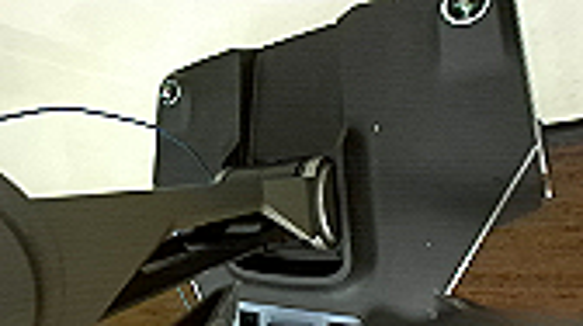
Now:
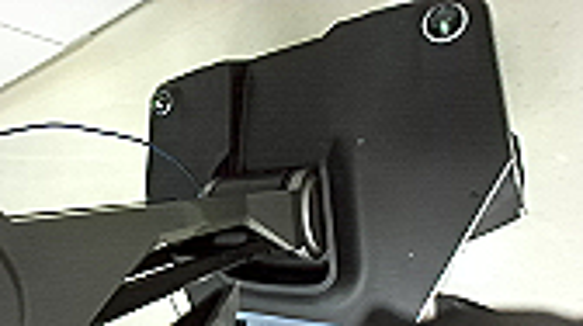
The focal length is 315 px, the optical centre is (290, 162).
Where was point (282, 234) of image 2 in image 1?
[299, 223]
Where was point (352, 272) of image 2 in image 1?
[366, 262]
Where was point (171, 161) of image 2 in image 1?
[182, 147]
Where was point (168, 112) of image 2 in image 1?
[175, 102]
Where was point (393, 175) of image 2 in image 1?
[411, 162]
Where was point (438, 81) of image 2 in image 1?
[459, 65]
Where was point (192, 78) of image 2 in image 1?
[200, 67]
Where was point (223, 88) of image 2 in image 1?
[233, 76]
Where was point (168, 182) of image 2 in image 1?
[178, 171]
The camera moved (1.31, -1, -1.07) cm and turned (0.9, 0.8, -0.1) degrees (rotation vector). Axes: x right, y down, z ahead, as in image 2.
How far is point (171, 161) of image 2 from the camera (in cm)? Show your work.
In image 1: (182, 147)
Lens distortion: small
Corrected for the turn = (182, 147) rotated by (-0.9, -0.8, 0.1) degrees = (177, 152)
Shift in y = 152 - 161 = -9 px, too small to triangulate
Depth by eye ≈ 62.3 cm
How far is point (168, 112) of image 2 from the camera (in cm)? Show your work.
In image 1: (175, 102)
Lens distortion: small
Corrected for the turn = (175, 102) rotated by (-0.9, -0.8, 0.1) degrees = (170, 107)
Shift in y = 107 - 112 = -5 px, too small to triangulate
Depth by eye ≈ 66.1 cm
